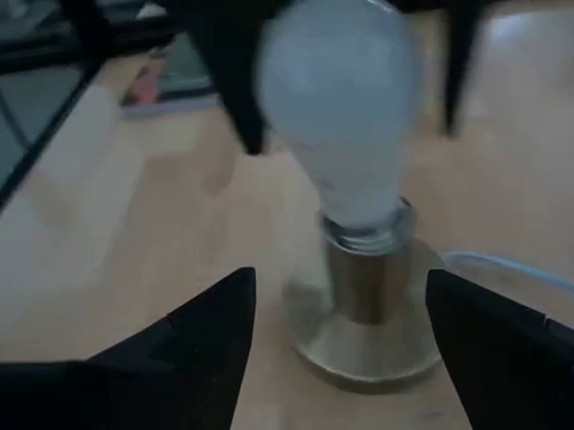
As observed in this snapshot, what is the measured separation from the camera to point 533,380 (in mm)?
63

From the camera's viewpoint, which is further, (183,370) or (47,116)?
(47,116)

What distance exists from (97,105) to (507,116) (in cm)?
41.9

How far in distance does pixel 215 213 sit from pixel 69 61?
390 mm

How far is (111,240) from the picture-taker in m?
0.299

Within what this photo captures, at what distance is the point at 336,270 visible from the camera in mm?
185

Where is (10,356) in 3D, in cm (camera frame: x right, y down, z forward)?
(-17.1, 8.8, 24.6)

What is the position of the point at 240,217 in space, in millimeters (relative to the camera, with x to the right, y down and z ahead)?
(-34, 2, 290)

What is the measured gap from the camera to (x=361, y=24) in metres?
0.121

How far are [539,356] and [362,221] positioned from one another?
100 millimetres

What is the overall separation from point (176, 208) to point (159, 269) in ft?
0.187

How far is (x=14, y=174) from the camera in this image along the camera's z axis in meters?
0.379

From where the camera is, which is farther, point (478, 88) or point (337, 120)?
point (478, 88)

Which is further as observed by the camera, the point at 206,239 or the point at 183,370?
the point at 206,239

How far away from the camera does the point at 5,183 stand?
0.373m

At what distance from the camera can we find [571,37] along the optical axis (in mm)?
378

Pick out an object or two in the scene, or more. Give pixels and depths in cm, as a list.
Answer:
- brushed-metal socket [370, 284]: 18.2 cm

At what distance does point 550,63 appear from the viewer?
353 mm
